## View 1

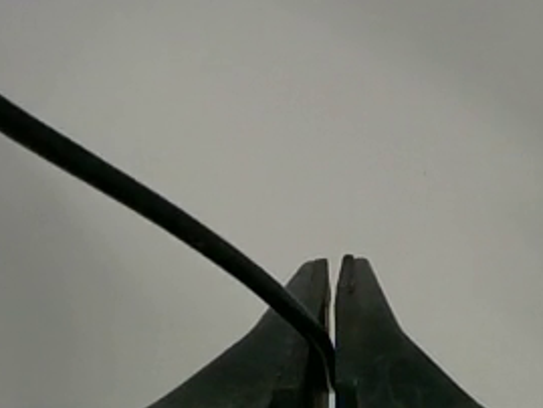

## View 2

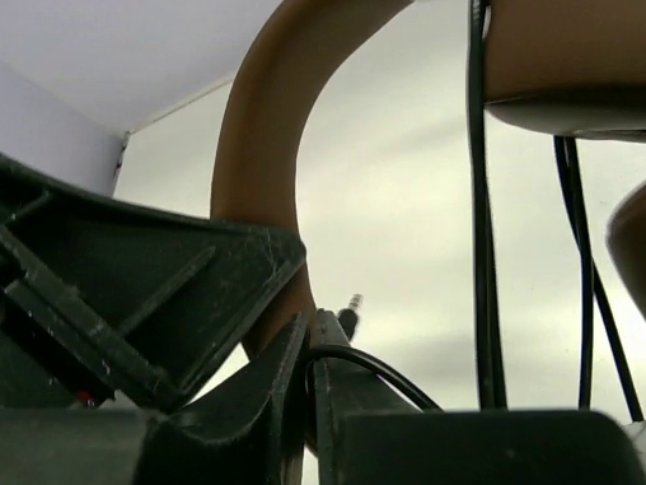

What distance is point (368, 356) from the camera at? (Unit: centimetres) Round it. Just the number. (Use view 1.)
10
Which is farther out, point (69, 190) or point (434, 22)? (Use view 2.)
point (434, 22)
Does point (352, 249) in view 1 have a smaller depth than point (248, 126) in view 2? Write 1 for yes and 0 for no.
0
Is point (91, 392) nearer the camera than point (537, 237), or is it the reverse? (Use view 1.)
point (537, 237)
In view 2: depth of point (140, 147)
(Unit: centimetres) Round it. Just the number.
69
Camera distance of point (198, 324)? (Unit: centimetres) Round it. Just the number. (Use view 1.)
36
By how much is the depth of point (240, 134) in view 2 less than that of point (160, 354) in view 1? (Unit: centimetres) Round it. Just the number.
19
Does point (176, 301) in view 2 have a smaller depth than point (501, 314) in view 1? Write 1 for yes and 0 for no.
1
